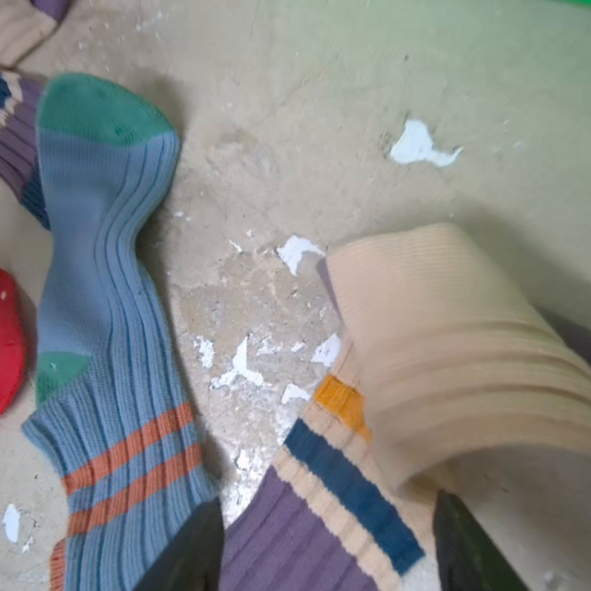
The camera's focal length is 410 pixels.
Find the offset of the cream striped sock from the fingertip point, expressed in the gripper frame. Give it in inches. A rough figure will do.
=> 0 in left, then 3 in down, then 1 in forward
